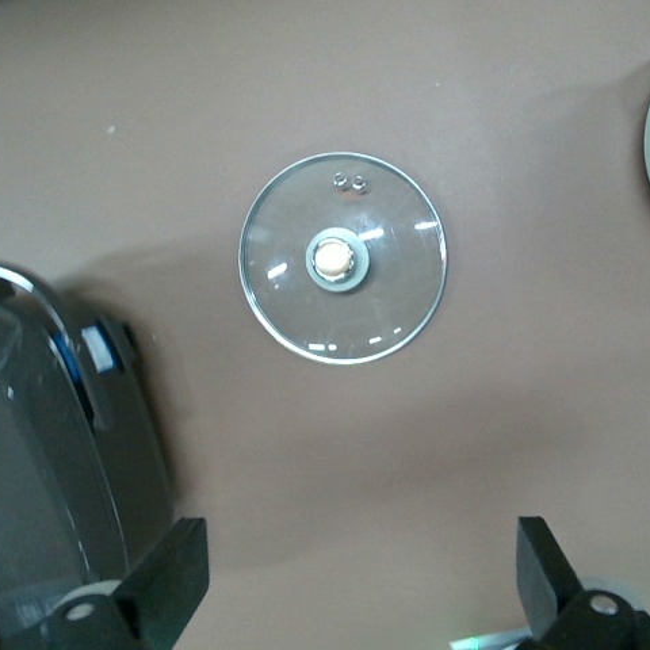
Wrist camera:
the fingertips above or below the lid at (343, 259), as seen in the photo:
below
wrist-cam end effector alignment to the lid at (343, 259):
left by 46 mm, up by 102 mm
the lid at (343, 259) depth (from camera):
545 mm
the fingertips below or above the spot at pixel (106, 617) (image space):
above
